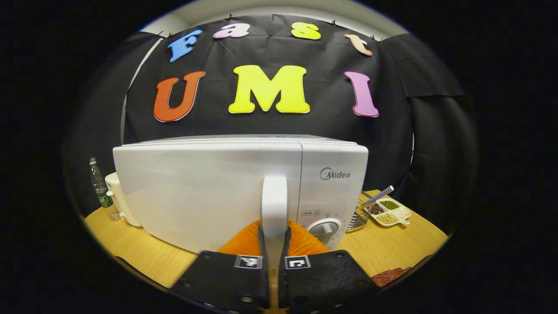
> Check whether the camera can see a microwave. True or false?
True
> Which is closer to the camera if you compare the surface at (x=293, y=117) and the surface at (x=297, y=186)?
surface at (x=297, y=186)
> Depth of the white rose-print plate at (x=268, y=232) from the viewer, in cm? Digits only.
Not in this picture
